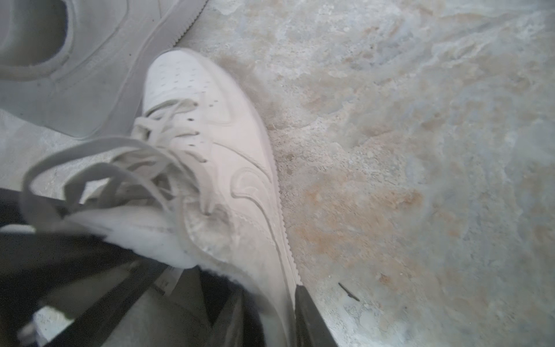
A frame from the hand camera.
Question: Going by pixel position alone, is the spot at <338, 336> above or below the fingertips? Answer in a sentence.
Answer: In the camera image, the spot at <338, 336> is below the fingertips.

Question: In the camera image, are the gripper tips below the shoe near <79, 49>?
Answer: Yes.

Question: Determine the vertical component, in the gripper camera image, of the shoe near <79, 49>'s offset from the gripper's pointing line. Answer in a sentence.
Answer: According to the wrist camera, the shoe near <79, 49> sits relative to the claw's center line at 4.2 in up.

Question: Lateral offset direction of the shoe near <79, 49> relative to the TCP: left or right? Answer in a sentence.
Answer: Relative to the end effector, the shoe near <79, 49> falls on the left.

